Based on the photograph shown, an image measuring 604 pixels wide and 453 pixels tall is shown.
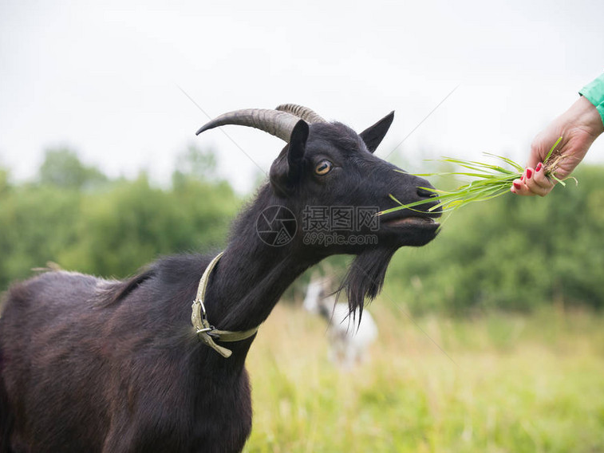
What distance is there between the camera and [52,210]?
2047cm

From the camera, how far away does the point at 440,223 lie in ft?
8.13

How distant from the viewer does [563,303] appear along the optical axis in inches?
602

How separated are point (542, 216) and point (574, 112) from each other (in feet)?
48.5

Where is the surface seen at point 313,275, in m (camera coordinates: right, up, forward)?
(0.28, -1.22, 12.64)

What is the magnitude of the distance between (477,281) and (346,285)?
50.1 feet

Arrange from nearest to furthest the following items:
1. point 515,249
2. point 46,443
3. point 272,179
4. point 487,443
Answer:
1. point 272,179
2. point 46,443
3. point 487,443
4. point 515,249

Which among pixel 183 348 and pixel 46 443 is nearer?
pixel 183 348

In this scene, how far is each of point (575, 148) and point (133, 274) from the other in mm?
2690

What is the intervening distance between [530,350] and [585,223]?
5.24 metres

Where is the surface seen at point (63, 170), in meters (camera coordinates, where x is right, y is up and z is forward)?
(-21.62, 5.11, 46.67)

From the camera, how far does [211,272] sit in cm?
281

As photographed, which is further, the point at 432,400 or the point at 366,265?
the point at 432,400

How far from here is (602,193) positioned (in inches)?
614

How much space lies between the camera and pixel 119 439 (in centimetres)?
260

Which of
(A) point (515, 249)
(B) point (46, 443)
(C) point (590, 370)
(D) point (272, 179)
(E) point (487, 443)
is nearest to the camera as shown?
(D) point (272, 179)

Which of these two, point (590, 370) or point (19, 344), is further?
point (590, 370)

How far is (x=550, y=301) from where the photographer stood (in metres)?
15.6

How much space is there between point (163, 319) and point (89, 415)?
0.77 m

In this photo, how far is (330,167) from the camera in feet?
8.47

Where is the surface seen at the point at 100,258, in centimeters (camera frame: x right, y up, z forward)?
(-631, -101, 1613)

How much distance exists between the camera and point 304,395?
5905 mm

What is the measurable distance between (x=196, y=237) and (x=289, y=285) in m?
13.7
